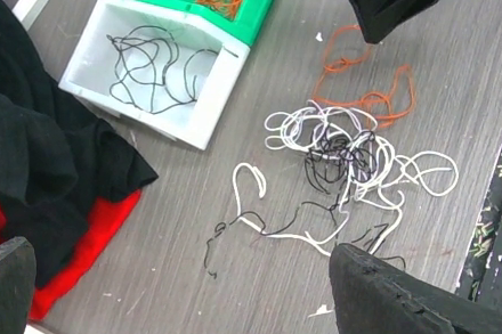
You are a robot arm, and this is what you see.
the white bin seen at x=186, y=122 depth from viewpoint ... 566mm
